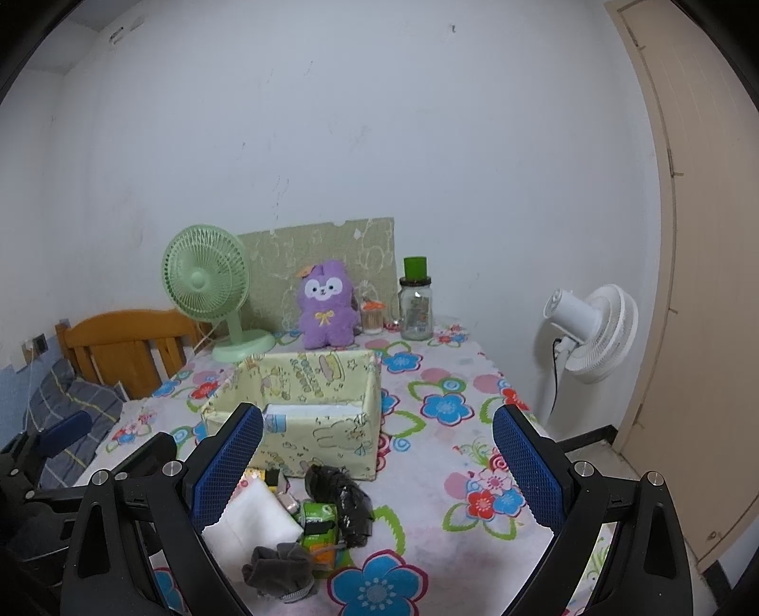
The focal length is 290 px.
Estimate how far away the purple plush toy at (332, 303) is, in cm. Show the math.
True span ≈ 12.4 cm
Edges: (299, 306), (351, 302)
Apparent span = sqrt((351 - 299)^2 + (306 - 302)^2) = 52 px
Distance from the camera = focal length * true span / apparent span = 290 * 12.4 / 52 = 69.2 cm
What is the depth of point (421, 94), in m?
0.59
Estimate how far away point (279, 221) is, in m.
0.70
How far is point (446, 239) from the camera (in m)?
0.73
